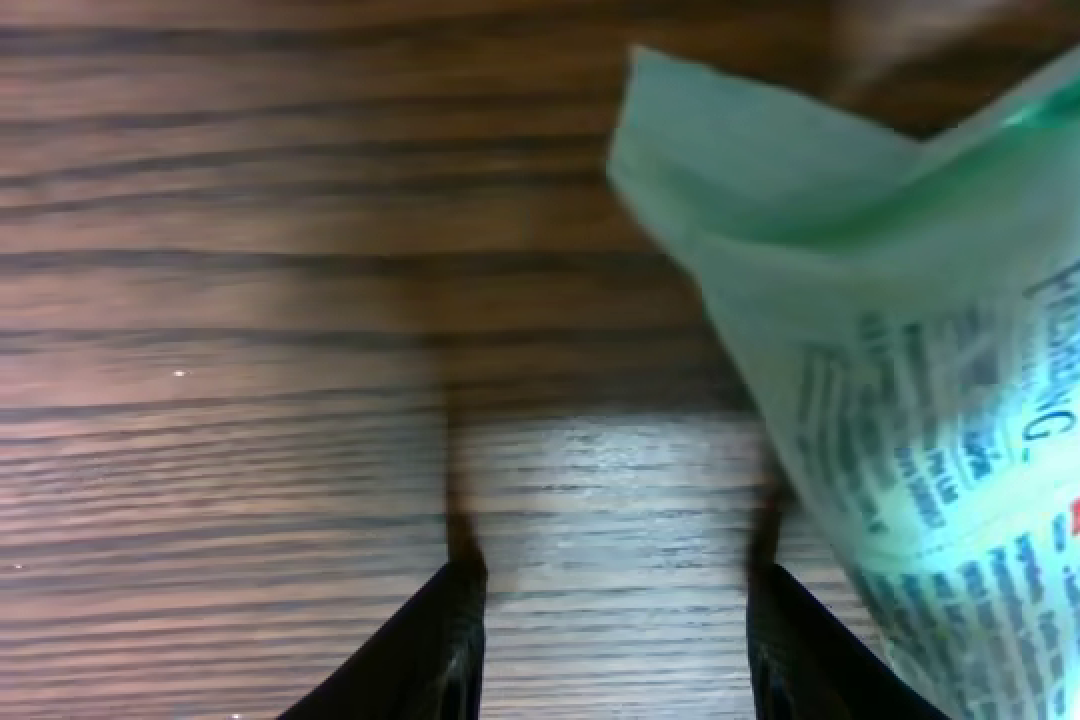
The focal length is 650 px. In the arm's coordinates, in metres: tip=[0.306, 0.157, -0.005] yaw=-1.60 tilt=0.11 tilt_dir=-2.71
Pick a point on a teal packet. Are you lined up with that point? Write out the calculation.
Teal packet: at (955, 279)
Going straight down, the gripper lands at: (629, 581)
Error right in the image ~ 0.035 m
Error up in the image ~ 0.050 m
Image right, in the arm's axes = (cos(yaw), sin(yaw)) = (cos(-1.60), sin(-1.60)) = (-0.029, -1.000)
Image up, in the arm's axes = (-sin(yaw), cos(yaw)) = (1.000, -0.029)
Move = error right * image right + error up * image up = 0.035 * (-0.029, -1.000) + 0.050 * (1.000, -0.029) = (0.049, -0.036) m
New position = tip + move = (0.306, 0.157) + (0.049, -0.036) = (0.355, 0.121) m
Length of the move = sqrt(0.049**2 + (-0.036)**2) = 0.061 m
Lined up (within 0.02 m)? 0.061 >= 0.02, so no
